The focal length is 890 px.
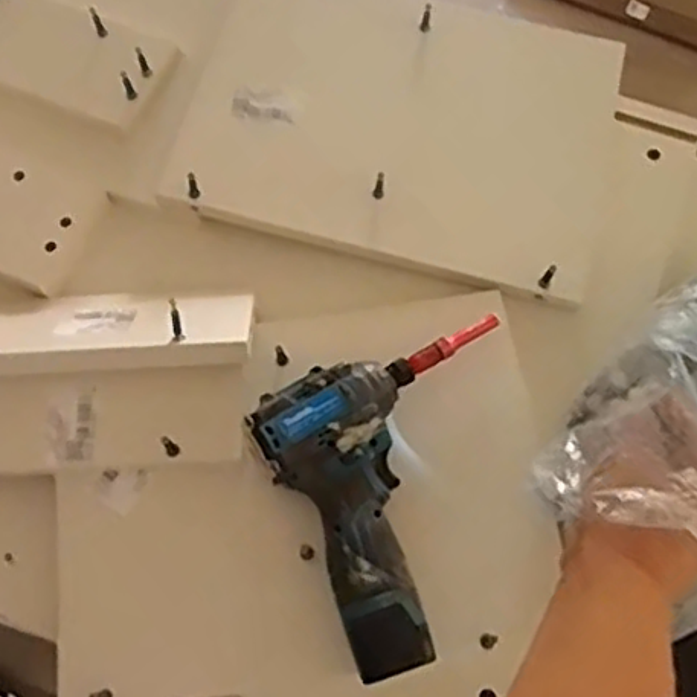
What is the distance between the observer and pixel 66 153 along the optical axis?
2.397 ft

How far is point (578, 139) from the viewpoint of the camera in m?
0.769

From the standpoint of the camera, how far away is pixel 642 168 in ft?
2.525

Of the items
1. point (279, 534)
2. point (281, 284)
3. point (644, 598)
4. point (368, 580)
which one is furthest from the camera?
point (281, 284)

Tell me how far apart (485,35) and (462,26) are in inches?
0.86

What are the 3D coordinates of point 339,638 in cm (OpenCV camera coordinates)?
(-0.7, 19.2, 60.7)

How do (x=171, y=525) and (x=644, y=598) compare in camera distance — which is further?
(x=171, y=525)

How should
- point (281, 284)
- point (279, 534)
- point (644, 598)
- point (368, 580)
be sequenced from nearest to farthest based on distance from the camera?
1. point (644, 598)
2. point (368, 580)
3. point (279, 534)
4. point (281, 284)

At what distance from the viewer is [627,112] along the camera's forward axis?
77.5 cm

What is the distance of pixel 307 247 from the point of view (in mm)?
722

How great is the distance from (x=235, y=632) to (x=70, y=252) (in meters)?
0.325

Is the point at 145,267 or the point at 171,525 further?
the point at 145,267

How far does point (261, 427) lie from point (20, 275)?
0.856ft

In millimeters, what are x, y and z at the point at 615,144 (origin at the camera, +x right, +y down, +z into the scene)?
(232, -179, 772)

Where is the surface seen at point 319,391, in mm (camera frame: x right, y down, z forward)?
(-20, 29, 610)

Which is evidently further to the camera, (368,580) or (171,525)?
(171,525)

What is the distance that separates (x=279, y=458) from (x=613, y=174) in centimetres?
39.2

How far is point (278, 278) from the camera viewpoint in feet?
2.360

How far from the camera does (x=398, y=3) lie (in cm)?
78.0

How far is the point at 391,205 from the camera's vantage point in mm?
721

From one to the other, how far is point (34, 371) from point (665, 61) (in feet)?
5.192

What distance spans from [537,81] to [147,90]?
0.342 metres

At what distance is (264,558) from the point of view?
0.628 metres
